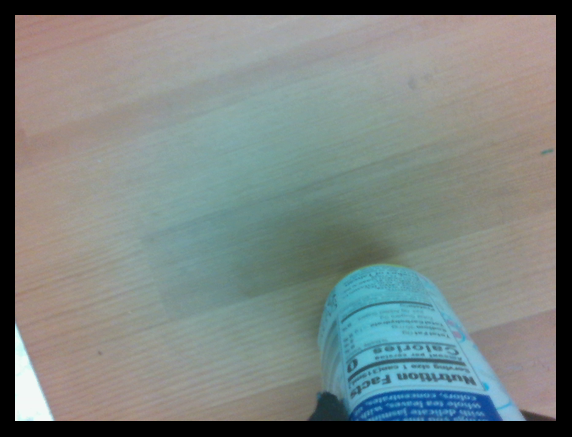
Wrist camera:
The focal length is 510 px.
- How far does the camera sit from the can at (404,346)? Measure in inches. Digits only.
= 5.7
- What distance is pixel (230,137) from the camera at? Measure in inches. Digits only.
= 8.7
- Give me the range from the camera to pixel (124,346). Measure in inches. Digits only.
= 9.1
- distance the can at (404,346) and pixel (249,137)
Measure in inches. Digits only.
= 4.5
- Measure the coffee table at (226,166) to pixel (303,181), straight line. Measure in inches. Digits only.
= 1.3
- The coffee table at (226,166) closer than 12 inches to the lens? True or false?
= True
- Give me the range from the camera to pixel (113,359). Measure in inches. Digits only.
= 9.1
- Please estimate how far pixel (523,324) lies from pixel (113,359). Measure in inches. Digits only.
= 7.2
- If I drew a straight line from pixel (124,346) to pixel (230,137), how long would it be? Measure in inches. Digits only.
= 4.1
